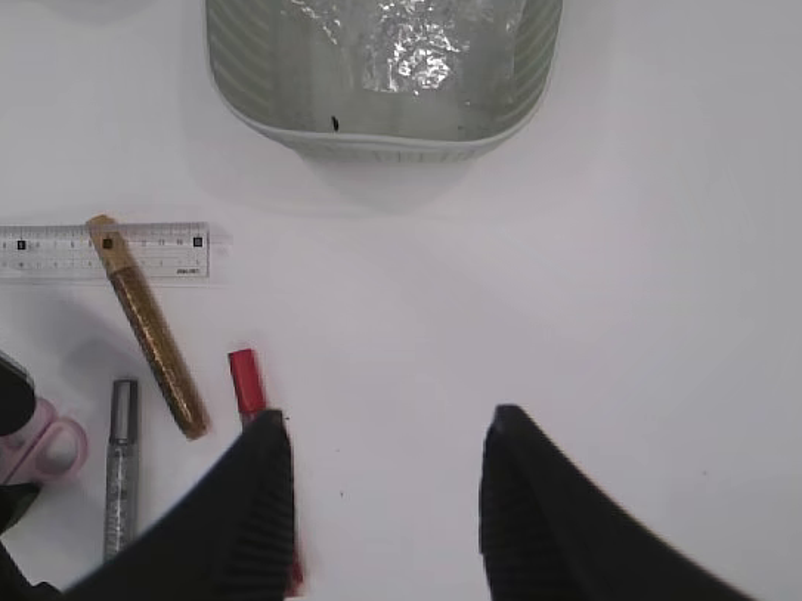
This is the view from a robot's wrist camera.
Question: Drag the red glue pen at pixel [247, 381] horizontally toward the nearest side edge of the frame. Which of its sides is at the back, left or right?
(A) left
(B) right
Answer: (B)

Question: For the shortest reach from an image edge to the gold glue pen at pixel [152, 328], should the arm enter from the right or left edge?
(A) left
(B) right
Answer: (A)

